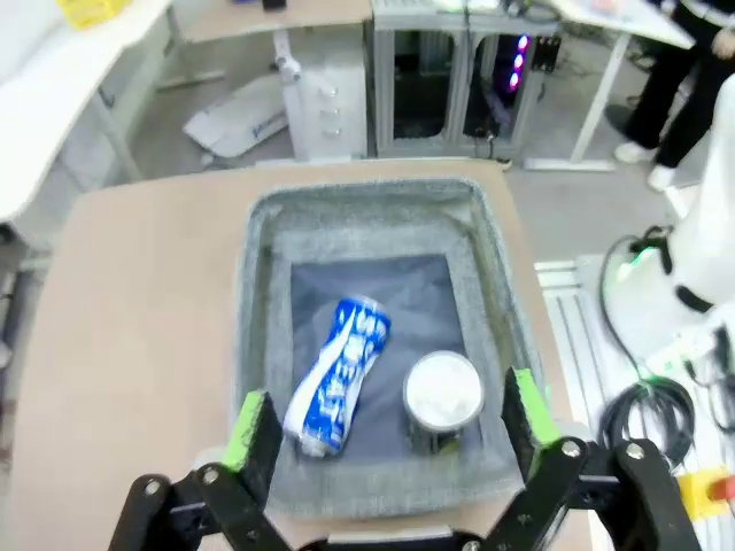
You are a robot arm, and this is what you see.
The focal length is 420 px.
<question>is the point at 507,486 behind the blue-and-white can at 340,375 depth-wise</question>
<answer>No.</answer>
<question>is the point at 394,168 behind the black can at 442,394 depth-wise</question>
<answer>Yes.</answer>
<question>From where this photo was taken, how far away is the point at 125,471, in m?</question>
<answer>0.317m.</answer>
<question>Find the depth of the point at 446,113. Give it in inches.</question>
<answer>59.3in.</answer>
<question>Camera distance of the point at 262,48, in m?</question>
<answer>2.357m.</answer>
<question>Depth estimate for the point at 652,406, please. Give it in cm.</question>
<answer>45.1cm.</answer>
